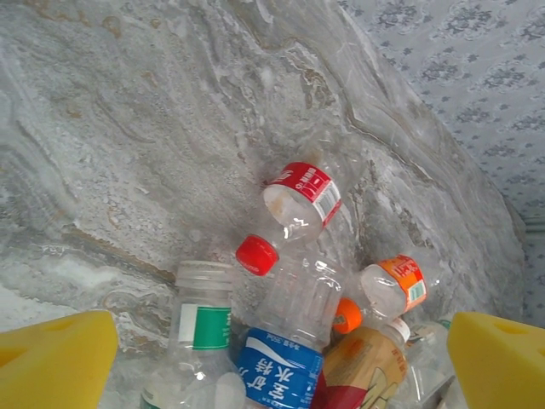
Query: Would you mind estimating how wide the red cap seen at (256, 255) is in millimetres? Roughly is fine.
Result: 30
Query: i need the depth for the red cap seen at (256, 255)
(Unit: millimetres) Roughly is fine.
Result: 255
